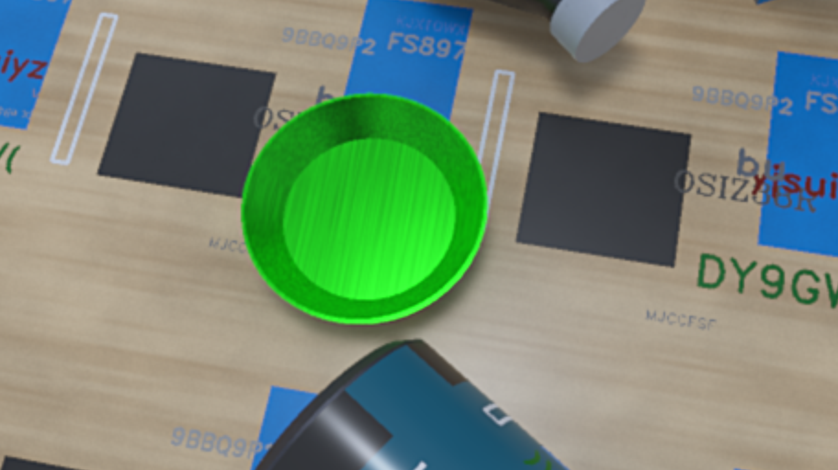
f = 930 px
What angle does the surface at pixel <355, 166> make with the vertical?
90 deg
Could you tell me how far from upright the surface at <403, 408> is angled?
62 deg
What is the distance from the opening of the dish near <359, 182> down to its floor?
1 cm
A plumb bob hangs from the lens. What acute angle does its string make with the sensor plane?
69 deg
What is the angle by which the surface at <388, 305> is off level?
47 deg
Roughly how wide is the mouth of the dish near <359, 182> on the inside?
8 cm
